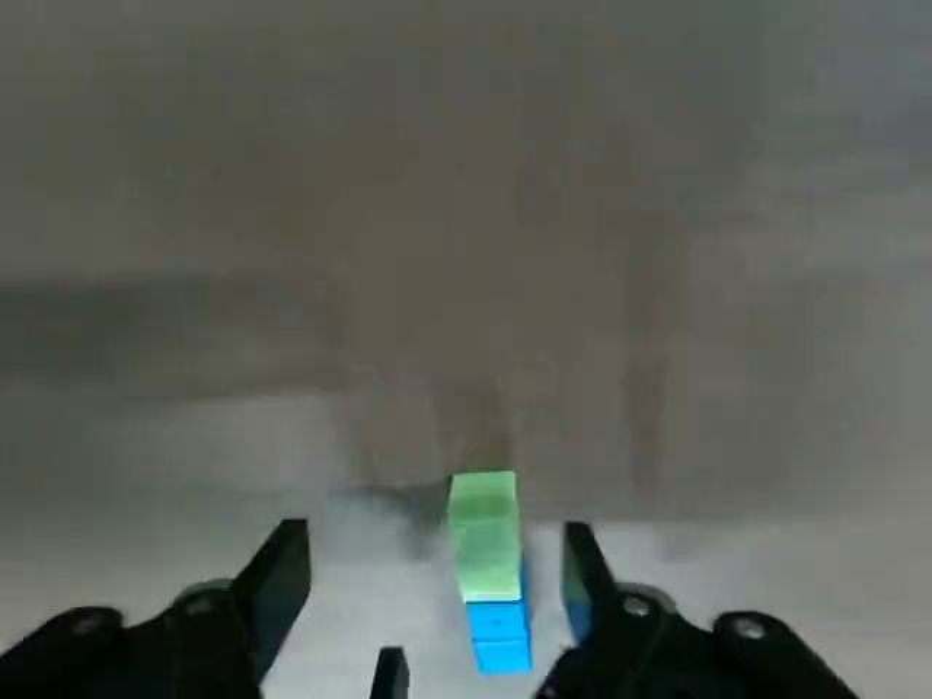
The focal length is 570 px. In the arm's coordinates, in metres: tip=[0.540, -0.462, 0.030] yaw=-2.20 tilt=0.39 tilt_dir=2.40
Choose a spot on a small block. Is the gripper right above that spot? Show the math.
Small block: at (497, 656)
Spot straight below the gripper: (442, 508)
Offset right in the image ≈ 0.017 m
Offset up in the image ≈ -0.054 m
Image right, in the arm's axes = (cos(yaw), sin(yaw)) = (cos(-2.20), sin(-2.20)) = (-0.589, -0.808)
Image up, in the arm's axes = (-sin(yaw), cos(yaw)) = (0.808, -0.589)
Move = offset right * image right + offset up * image up = 0.017 * (-0.589, -0.808) + (-0.054) * (0.808, -0.589) = (-0.054, 0.018) m
Target = tip + move = (0.540, -0.462) + (-0.054, 0.018) = (0.486, -0.444) m
Length of the move = sqrt((-0.054)^2 + 0.018^2) = 0.057 m
Lined up (within 0.02 m)? 0.057 >= 0.02, so no
